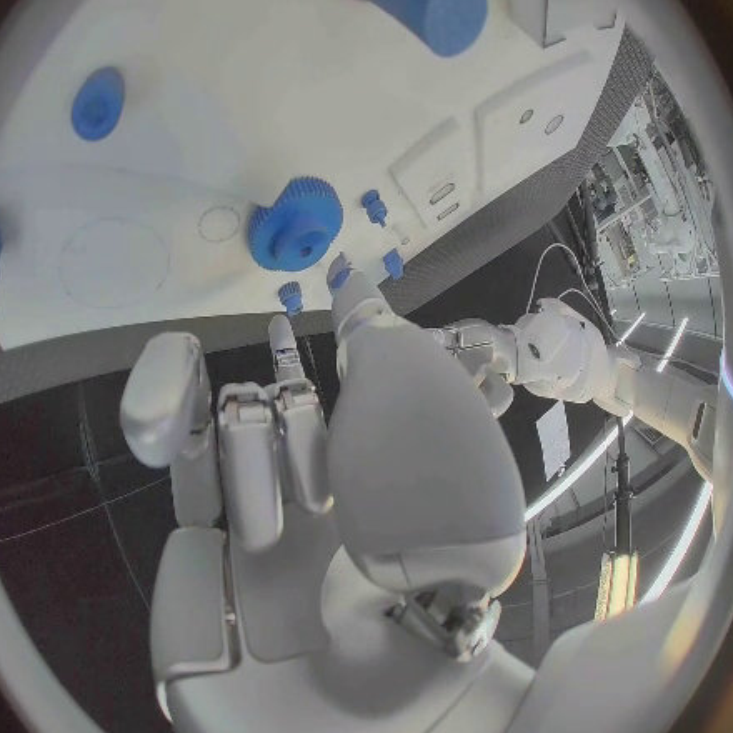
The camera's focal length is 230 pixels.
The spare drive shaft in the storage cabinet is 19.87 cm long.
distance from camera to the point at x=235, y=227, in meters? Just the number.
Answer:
0.107
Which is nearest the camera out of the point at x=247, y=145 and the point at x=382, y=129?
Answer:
point at x=247, y=145
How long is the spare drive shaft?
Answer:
19.87 cm
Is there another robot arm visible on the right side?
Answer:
Yes, a white one.
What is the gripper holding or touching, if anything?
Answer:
Nothing clearly held; fingertips near small blue parts.
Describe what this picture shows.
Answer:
A wrist-camera view of a pale robotic hand reaching toward a white tabletop with blue gears and other blue parts, with a white robot arm and bright light strips on the right.
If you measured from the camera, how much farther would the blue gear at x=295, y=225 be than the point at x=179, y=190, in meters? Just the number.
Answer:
0.045
